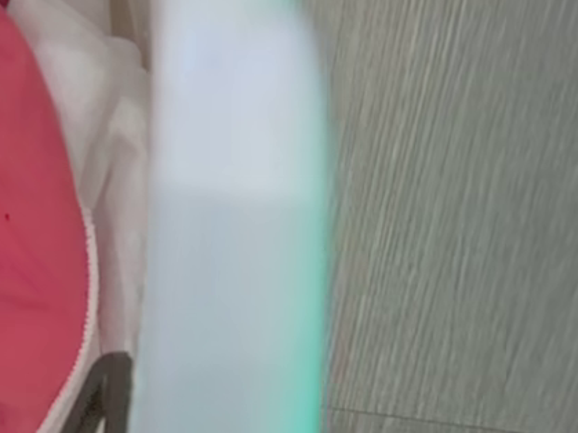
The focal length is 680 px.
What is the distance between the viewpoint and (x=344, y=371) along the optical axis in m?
0.256

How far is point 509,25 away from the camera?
0.774ft

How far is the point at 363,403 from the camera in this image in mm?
257

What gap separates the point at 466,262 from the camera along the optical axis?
24.9 cm

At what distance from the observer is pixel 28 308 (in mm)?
148

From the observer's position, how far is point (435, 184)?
244 millimetres

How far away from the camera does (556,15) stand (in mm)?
236

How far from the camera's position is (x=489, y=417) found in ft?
0.854
